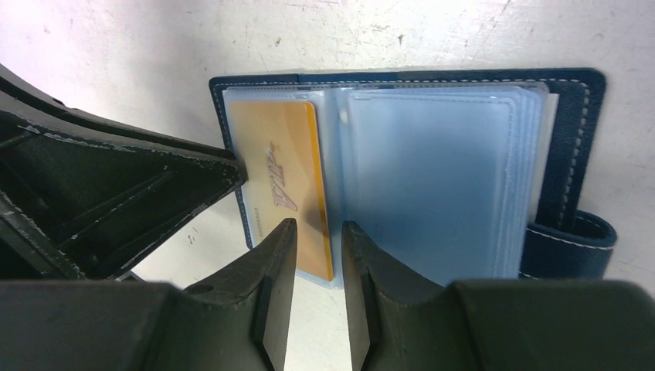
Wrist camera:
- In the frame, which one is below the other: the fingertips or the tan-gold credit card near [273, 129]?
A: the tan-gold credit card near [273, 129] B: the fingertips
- B: the fingertips
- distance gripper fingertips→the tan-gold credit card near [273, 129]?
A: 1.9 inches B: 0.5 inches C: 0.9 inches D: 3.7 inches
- A: 1.9 inches
